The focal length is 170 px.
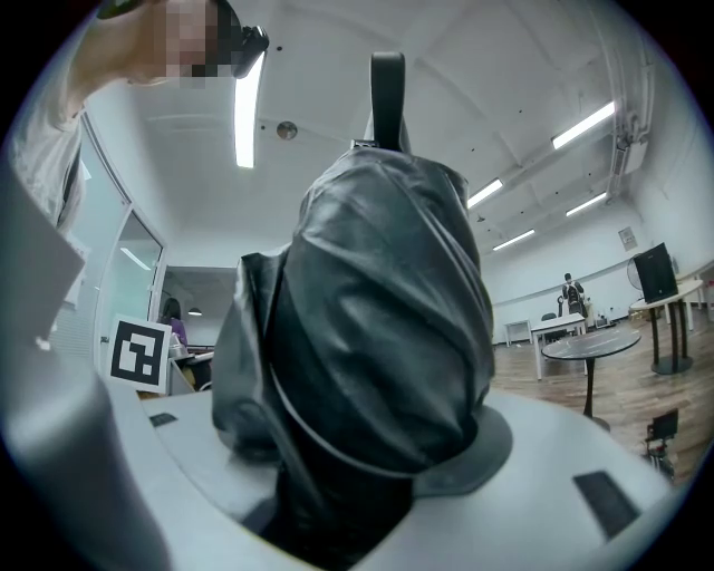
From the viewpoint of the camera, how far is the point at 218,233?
214.5cm

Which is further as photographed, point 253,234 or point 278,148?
point 253,234

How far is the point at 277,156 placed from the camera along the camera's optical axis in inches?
81.32

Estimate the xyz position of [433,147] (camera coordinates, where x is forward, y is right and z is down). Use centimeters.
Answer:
(220.4, 125.0, -233.9)

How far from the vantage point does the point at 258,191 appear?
2.410 metres

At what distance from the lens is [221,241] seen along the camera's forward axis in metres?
2.156

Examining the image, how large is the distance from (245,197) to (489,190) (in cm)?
392.0

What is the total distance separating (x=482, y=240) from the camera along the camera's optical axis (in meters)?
4.431

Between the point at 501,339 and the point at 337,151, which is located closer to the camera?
the point at 337,151

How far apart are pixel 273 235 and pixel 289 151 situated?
1415mm

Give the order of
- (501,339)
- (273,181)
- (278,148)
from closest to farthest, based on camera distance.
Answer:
(278,148), (273,181), (501,339)

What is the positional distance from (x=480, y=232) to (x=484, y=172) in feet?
6.659

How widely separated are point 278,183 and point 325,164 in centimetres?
86.6

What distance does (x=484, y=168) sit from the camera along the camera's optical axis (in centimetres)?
240.2

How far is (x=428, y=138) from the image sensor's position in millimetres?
2064

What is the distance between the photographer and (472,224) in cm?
382.0

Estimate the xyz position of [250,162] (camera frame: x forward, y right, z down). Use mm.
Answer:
(1396, -1175, -1364)

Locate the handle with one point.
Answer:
(387, 98)
